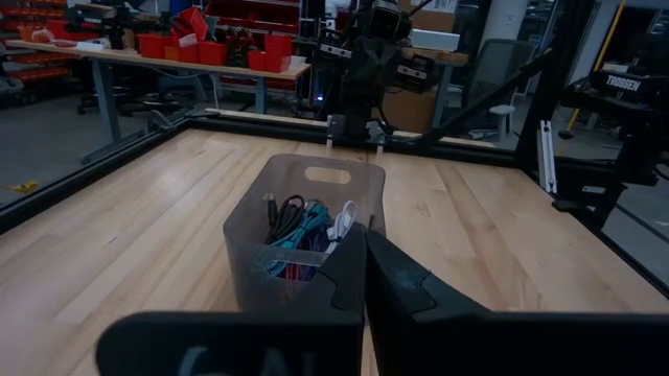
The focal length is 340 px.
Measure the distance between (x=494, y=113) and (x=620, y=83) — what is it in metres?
1.662

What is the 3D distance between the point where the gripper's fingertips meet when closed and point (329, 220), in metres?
0.304

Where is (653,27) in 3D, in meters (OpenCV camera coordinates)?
(3.449, -1.783, 3.658)

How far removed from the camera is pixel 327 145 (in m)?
0.719

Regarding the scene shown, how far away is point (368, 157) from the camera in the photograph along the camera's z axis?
69.2cm

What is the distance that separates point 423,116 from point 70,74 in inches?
152.78

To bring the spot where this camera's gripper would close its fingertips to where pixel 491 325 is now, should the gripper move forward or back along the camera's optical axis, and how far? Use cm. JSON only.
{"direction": "back", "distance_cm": 7.2}

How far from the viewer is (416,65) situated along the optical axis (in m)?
0.534

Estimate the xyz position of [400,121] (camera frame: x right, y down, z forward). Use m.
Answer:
(0.407, -0.444, 2.158)

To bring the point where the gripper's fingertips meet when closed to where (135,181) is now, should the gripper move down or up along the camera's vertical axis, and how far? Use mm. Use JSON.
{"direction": "up", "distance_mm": 34}

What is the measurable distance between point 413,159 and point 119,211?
527 millimetres

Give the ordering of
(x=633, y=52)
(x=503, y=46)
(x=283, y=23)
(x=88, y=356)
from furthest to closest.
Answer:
(x=633, y=52) > (x=283, y=23) > (x=503, y=46) > (x=88, y=356)

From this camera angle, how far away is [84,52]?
2046mm

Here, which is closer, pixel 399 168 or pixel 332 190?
pixel 332 190

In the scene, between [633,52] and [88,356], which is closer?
[88,356]

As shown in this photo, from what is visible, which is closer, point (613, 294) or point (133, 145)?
point (613, 294)

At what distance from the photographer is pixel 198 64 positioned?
6.698ft

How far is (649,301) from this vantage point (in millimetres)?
371

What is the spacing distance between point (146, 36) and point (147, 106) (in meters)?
1.490

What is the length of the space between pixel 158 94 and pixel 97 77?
1.010 meters

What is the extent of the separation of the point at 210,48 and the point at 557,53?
75.39 inches

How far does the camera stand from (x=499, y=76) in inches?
91.86

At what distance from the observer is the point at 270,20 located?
10.041ft

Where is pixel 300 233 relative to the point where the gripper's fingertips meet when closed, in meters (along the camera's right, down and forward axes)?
(-0.049, 0.026, 0.252)

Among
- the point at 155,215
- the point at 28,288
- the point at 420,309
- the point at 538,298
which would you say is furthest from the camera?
the point at 155,215

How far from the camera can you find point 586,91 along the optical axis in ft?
2.764

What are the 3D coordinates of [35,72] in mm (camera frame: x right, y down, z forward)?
(-3087, -1214, 3423)
